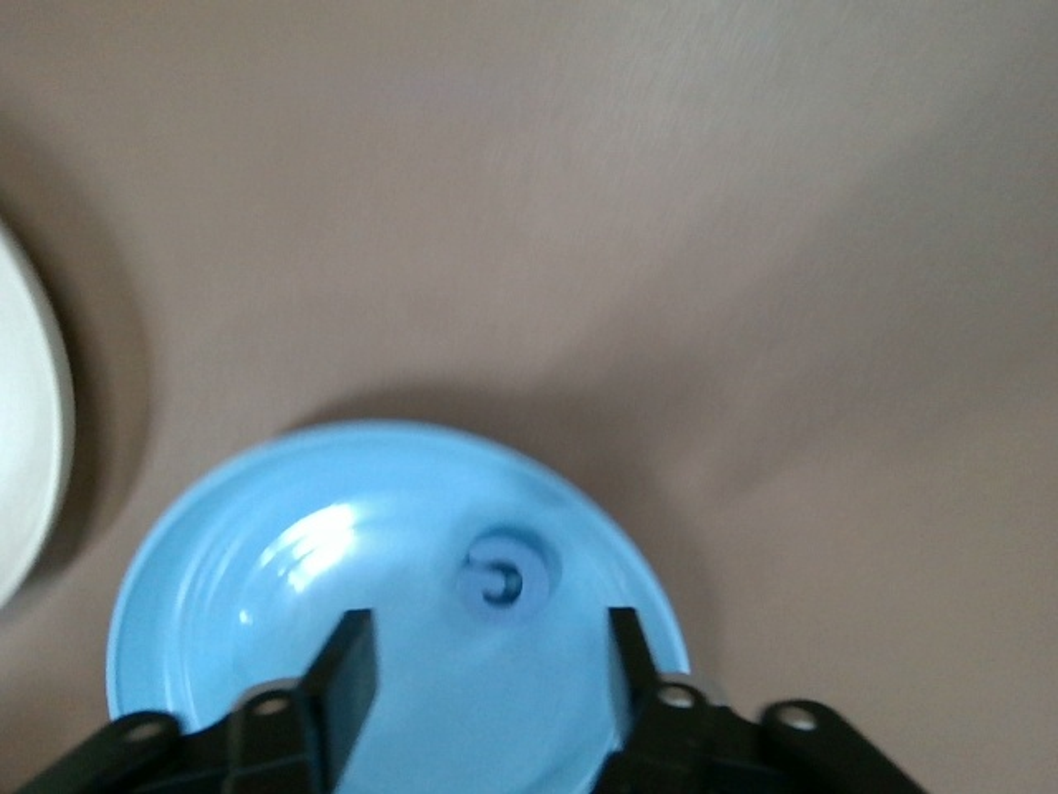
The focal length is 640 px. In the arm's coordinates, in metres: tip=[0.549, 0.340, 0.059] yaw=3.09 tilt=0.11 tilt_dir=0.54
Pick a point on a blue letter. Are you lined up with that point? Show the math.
Blue letter: pixel (496, 581)
Going straight down, the gripper lands at: (513, 548)
Error right in the image ≈ -0.005 m
Error up in the image ≈ -0.012 m
Image right, in the arm's axes = (cos(yaw), sin(yaw)) = (cos(3.09), sin(3.09)) = (-0.999, 0.052)
Image up, in the arm's axes = (-sin(yaw), cos(yaw)) = (-0.052, -0.999)
Move = error right · image right + error up · image up = -0.005 · (-0.999, 0.052) + (-0.012) · (-0.052, -0.999) = (0.006, 0.012) m
Target = tip + move = (0.549, 0.340) + (0.006, 0.012) = (0.555, 0.352) m
Distance to move = √(0.006² + 0.012²) = 0.013 m
Lined up (within 0.02 m)? 0.013 < 0.02, so yes
